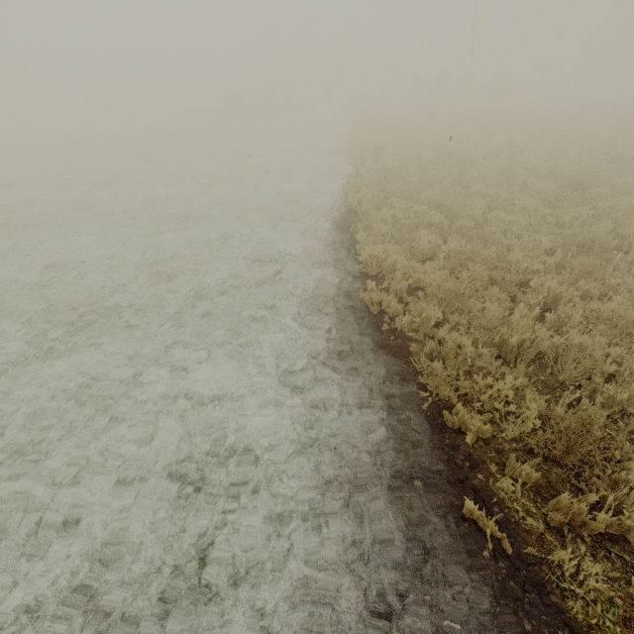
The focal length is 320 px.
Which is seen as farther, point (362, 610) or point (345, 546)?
point (345, 546)

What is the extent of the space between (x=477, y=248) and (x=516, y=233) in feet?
7.55

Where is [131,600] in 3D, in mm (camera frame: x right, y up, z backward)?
(-1615, -2467, -2756)

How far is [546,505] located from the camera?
3.00 m

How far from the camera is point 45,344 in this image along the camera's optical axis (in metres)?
5.48

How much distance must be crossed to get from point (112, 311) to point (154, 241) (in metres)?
3.30

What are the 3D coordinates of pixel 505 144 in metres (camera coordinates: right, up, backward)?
(8.79, 8.05, -14.76)

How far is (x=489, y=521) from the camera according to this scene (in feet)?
8.71

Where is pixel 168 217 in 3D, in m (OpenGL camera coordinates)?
(-4.79, 3.22, -10.25)

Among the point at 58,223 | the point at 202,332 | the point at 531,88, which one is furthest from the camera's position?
the point at 531,88

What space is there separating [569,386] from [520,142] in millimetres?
16169

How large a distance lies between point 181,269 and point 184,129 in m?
28.9

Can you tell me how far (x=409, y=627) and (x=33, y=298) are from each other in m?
8.38

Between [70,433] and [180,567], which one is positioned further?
[70,433]

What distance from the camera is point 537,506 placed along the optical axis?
3000 millimetres

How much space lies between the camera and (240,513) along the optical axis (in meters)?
3.26

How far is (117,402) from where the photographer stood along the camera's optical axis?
4430 mm

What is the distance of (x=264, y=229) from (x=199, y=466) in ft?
22.6

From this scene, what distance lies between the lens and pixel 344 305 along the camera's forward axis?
5871 millimetres

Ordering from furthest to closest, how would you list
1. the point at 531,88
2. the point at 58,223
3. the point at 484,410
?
the point at 531,88 > the point at 58,223 > the point at 484,410

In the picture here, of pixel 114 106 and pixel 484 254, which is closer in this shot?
pixel 484 254

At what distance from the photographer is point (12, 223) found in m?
10.4

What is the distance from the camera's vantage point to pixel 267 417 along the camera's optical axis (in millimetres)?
4141
